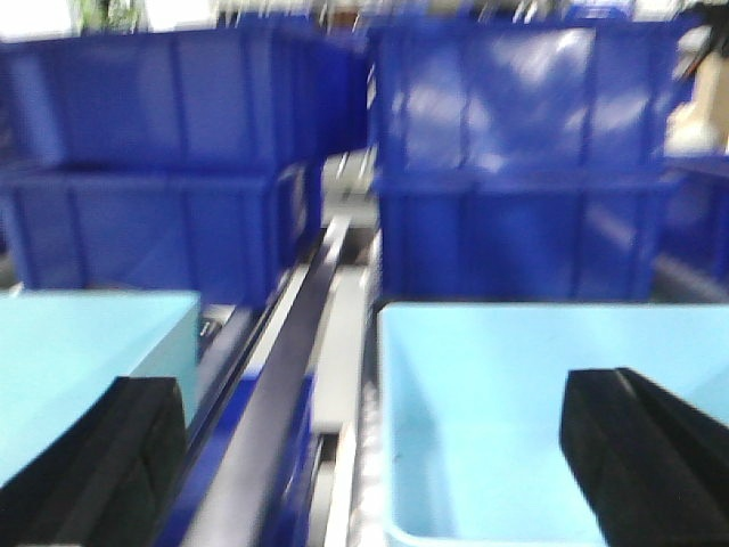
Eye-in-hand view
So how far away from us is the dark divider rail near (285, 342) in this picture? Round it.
approximately 57 centimetres
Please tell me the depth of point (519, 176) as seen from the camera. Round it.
approximately 66 centimetres
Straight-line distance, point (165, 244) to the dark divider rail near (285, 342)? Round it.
approximately 22 centimetres
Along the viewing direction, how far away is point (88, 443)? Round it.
approximately 9 centimetres
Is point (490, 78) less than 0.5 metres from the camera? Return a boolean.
false
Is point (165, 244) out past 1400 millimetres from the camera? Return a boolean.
false
